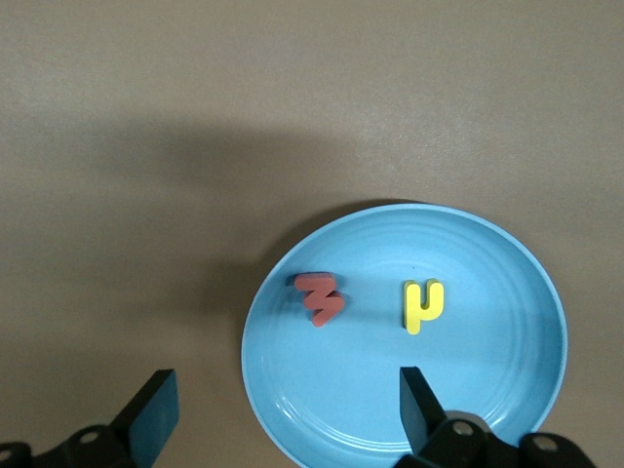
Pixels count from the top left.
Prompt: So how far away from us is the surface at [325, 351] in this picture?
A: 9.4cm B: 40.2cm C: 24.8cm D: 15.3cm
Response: C

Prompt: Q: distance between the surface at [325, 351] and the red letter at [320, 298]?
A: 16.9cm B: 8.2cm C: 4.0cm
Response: C

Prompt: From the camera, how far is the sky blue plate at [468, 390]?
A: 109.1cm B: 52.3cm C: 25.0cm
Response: C

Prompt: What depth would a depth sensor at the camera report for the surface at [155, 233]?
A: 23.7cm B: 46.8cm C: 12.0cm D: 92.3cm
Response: A

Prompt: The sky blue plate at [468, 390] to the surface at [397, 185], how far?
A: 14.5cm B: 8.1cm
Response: A

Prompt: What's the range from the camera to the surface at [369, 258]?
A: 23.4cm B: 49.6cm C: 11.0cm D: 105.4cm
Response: A

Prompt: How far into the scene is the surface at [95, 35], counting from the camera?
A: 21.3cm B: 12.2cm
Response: A

